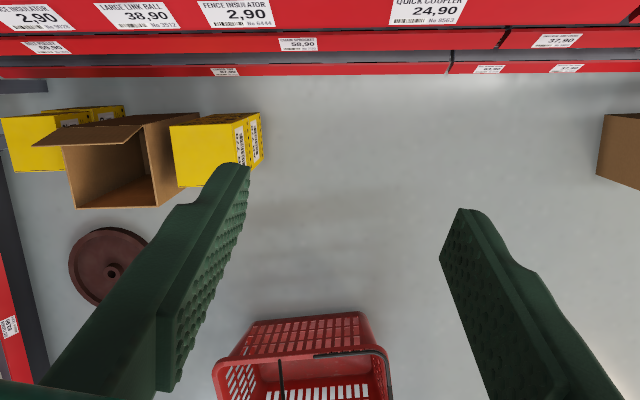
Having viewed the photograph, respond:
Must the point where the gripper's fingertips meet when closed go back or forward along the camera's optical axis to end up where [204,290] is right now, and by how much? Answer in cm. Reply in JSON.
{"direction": "back", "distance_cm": 5.2}

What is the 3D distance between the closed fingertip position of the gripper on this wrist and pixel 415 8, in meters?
0.22

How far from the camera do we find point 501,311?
0.10 meters

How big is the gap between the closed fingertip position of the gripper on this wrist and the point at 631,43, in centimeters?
62.2

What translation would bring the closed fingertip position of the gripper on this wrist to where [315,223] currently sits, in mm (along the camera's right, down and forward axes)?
(-23, 62, 952)

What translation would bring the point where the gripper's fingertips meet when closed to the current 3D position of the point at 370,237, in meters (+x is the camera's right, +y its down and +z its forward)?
(0.128, 0.100, 0.956)

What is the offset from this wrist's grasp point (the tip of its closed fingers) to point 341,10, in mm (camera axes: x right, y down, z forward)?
(6, -144, 156)

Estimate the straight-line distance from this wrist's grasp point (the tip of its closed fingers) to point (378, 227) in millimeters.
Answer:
961

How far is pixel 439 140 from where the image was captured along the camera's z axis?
101.9cm

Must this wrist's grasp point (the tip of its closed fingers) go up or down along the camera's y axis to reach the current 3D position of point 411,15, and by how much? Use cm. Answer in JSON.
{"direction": "up", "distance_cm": 14.2}

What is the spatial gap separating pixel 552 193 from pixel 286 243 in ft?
2.34

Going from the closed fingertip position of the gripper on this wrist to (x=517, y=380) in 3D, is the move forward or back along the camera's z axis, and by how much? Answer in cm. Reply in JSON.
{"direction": "back", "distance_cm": 6.0}

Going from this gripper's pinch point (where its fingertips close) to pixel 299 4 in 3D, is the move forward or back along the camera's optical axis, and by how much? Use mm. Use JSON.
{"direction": "forward", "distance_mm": 149}

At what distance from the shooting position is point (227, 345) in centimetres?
122.4

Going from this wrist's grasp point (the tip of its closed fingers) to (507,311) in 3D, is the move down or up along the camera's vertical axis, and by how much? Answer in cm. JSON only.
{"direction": "down", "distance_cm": 2.4}

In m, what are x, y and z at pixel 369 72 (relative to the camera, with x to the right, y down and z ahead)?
(0.103, -0.265, 0.836)

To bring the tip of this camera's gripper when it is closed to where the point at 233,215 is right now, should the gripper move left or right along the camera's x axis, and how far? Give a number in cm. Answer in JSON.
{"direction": "left", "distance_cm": 3.5}

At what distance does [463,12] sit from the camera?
0.992ft

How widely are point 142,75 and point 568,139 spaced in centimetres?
101.4

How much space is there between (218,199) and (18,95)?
4.009ft
